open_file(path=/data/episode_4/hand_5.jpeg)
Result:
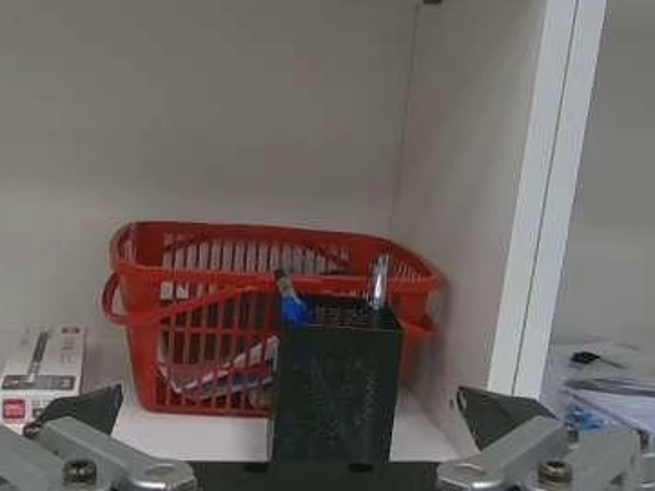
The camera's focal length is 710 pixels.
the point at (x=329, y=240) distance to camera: 67.2 cm.
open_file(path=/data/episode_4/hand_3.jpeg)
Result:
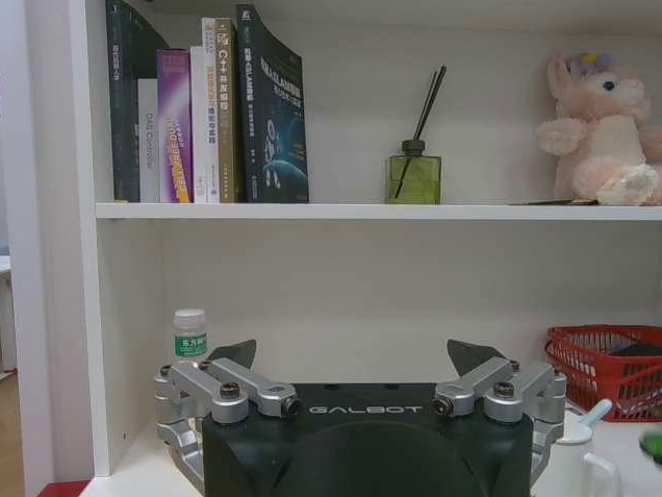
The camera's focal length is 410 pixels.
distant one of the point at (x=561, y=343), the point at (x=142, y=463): The point at (x=561, y=343).
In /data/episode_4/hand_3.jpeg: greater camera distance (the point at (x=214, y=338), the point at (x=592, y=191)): The point at (x=214, y=338).
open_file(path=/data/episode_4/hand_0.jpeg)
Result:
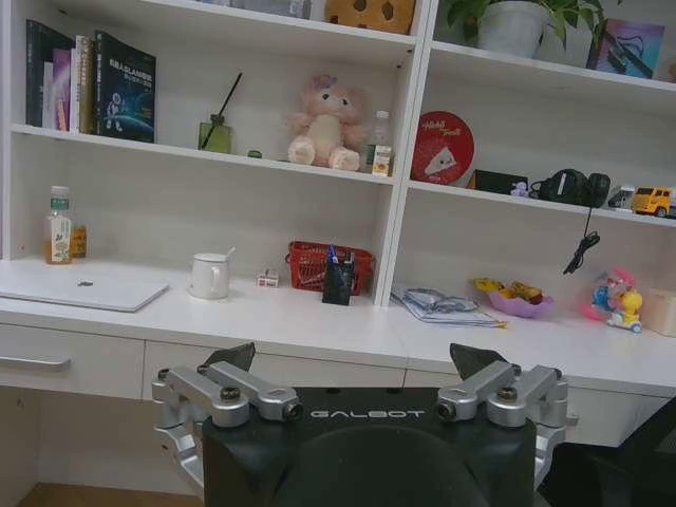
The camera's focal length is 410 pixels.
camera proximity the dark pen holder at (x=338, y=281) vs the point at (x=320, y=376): The point at (x=320, y=376).
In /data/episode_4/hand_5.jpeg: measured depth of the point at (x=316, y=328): 41.1 cm.
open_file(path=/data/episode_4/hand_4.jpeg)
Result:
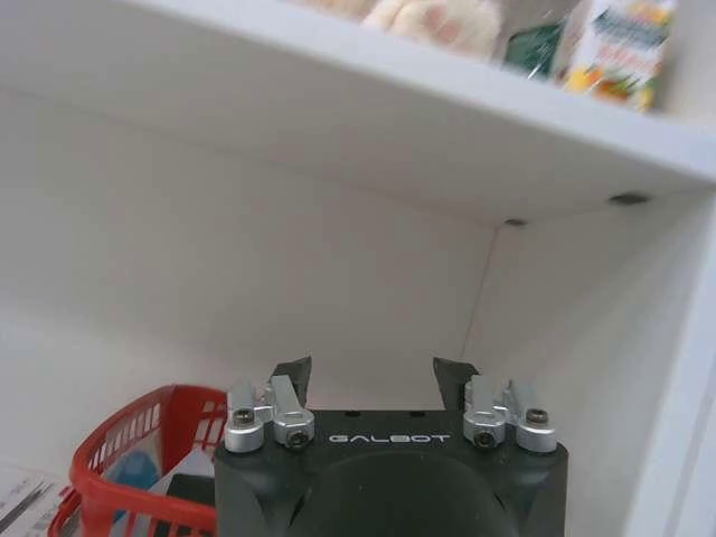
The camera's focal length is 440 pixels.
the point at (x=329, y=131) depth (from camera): 25.1 cm.
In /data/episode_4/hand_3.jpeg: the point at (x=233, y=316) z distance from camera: 75.1 cm.
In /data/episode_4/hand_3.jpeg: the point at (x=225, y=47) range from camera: 52.2 cm.
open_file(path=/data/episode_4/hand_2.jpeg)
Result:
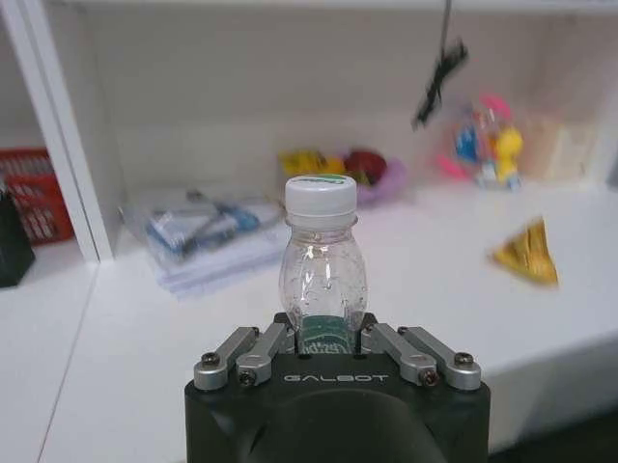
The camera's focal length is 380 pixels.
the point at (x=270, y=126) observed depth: 73.9 cm.
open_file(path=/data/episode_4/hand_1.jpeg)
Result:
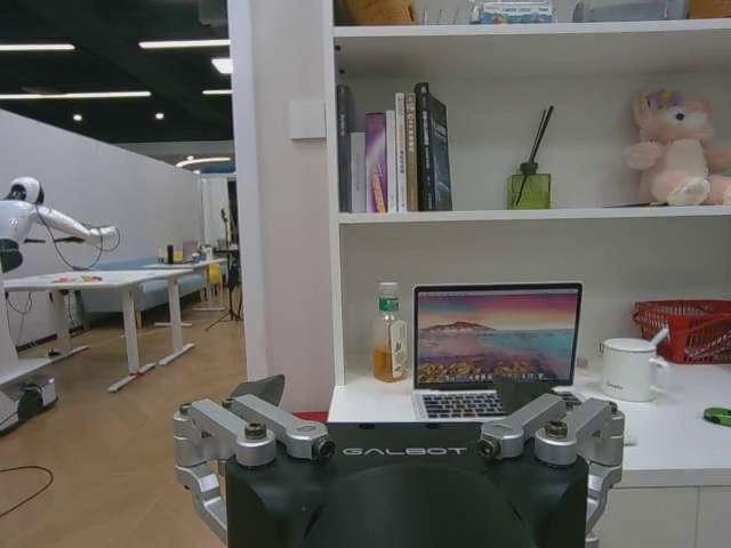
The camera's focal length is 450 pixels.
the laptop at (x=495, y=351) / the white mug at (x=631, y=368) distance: 23.5 cm.
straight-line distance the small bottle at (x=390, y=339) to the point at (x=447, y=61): 60.5 cm.
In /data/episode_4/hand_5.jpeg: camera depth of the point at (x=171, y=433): 48.9 cm.
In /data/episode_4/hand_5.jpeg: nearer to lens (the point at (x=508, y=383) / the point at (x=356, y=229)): The point at (x=508, y=383).
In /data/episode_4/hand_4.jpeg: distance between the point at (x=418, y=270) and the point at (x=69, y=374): 34.0 cm.
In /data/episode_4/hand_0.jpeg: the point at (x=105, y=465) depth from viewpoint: 134.4 cm.
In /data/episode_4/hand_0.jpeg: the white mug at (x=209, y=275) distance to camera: 96.6 cm.
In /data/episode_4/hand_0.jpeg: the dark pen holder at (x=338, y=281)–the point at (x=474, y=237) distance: 54.4 cm.
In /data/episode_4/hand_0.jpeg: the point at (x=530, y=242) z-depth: 136.5 cm.
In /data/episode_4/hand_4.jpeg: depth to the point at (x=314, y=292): 41.0 cm.
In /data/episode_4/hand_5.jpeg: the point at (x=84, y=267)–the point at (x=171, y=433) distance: 22.2 cm.
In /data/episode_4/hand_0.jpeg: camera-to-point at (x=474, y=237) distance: 135.3 cm.
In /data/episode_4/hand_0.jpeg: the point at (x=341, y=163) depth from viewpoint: 109.8 cm.
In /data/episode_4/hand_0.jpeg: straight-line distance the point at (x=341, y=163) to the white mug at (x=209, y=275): 44.7 cm.
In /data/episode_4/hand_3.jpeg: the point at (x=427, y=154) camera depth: 75.8 cm.
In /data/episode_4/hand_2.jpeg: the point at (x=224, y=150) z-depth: 72.0 cm.
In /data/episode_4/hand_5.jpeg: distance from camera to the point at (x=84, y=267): 64.1 cm.
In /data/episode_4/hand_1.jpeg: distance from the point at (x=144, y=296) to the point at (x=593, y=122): 487.6 cm.
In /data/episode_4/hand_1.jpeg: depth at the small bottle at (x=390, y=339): 91.2 cm.
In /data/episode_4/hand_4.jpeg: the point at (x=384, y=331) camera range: 41.4 cm.
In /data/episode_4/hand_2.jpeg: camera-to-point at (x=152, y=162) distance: 68.9 cm.
